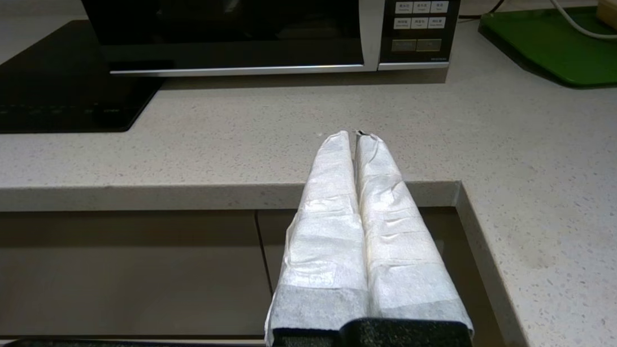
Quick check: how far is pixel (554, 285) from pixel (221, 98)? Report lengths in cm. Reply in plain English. Just about 44.9 centimetres.
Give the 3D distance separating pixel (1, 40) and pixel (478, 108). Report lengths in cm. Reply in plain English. 92.5 centimetres
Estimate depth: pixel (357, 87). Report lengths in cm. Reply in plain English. Estimated at 51.6 centimetres.
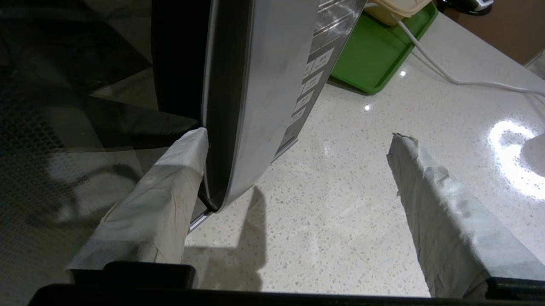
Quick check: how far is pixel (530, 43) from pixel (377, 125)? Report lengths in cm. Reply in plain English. Just about 153.5 centimetres.
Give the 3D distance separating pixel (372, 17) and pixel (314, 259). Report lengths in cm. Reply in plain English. 42.1 centimetres
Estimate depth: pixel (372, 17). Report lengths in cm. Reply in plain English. Estimated at 47.0 centimetres.
